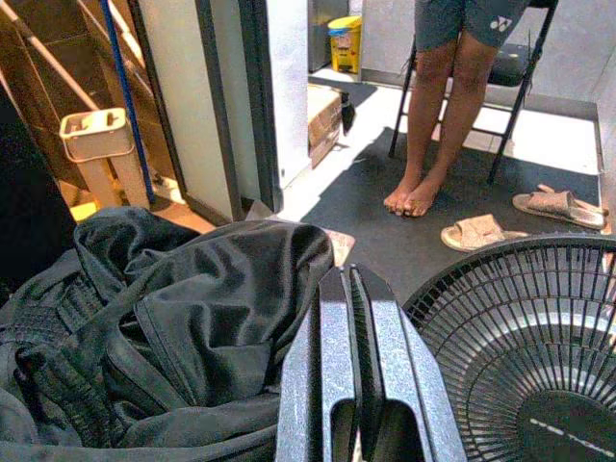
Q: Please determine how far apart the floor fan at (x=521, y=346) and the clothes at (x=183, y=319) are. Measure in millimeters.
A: 294 millimeters.
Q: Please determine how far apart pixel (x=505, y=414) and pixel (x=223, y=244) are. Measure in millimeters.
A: 304 millimeters.
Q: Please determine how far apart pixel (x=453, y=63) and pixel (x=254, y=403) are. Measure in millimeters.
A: 1215 millimeters.
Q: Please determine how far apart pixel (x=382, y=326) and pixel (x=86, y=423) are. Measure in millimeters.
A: 309 millimeters.
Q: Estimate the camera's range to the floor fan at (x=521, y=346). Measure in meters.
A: 0.347 meters.
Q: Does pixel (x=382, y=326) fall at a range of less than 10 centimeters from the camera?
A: Yes.
